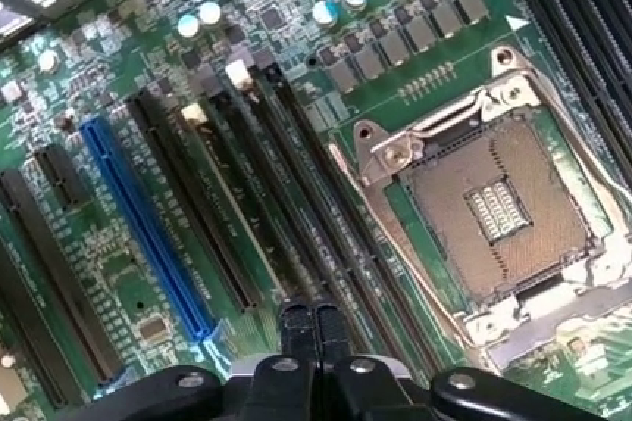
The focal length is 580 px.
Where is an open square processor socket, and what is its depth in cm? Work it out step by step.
Pixel: (503, 211)
Edge pixels: (440, 109), (575, 320)
Span in pixels = sqrt((575 - 440)**2 + (320 - 109)**2) = 250 px
Actual span ~ 8.5 cm
Distance = focal length * actual span / span in pixels = 580 * 8.5 / 250 = 19.7 cm
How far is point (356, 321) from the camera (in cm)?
21.0
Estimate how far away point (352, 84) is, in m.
0.205
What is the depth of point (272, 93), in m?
0.214
